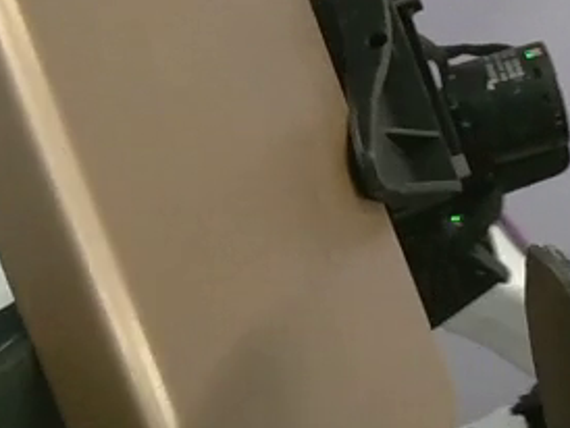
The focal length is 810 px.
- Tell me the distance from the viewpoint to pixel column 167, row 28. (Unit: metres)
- 0.143 metres
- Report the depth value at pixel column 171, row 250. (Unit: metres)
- 0.117 metres
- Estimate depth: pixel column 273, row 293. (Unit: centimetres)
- 15.0 centimetres
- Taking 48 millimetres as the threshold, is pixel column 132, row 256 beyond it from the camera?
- yes
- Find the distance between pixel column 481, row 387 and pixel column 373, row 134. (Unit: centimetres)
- 69.4 centimetres
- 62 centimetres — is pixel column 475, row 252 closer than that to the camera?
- yes
